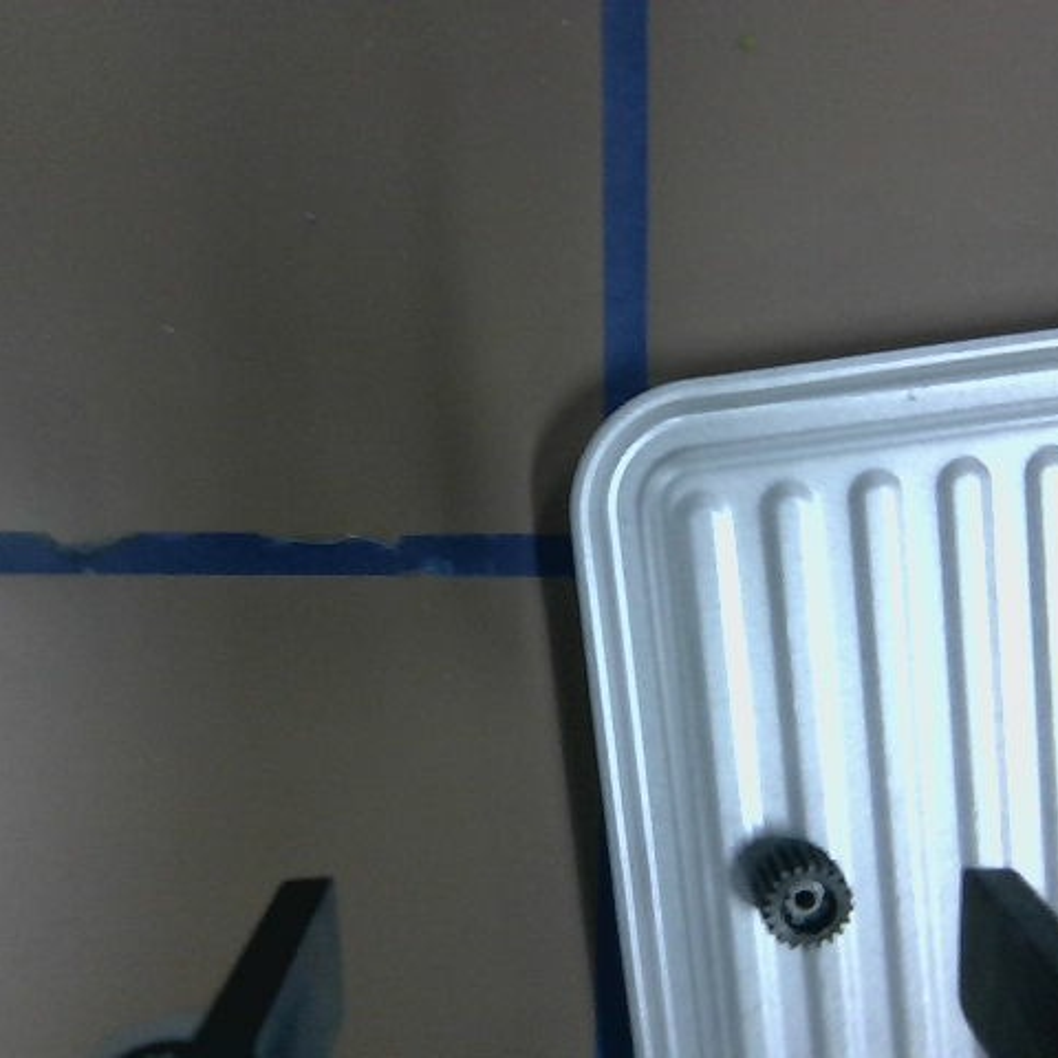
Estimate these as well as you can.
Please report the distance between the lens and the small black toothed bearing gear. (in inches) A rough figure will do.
9 in

